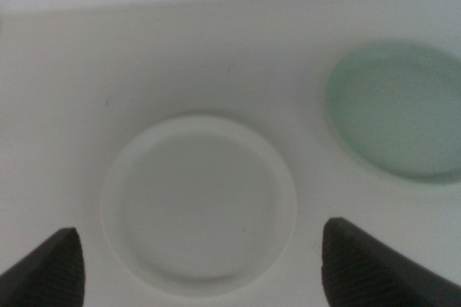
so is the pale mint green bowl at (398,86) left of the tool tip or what no
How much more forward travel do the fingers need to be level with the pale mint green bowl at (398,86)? Still 0.332 m.
